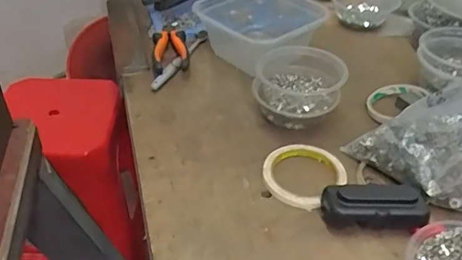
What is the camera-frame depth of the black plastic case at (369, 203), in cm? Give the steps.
Edges: (321, 205), (428, 206)
Real span parallel to the image plane ~ 11.4 cm
Span in pixels = sqrt((428 - 321)**2 + (206 - 205)**2) = 107 px
Focal length ~ 470 px
Distance from the camera = focal length * real span / span in pixels = 470 * 11.4 / 107 = 50.1 cm
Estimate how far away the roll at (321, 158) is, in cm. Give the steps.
Edges: (262, 177), (347, 177)
Real span parallel to the image plane ~ 10.2 cm
Span in pixels = 347 - 262 = 85 px
Distance from the camera = focal length * real span / span in pixels = 470 * 10.2 / 85 = 56.4 cm
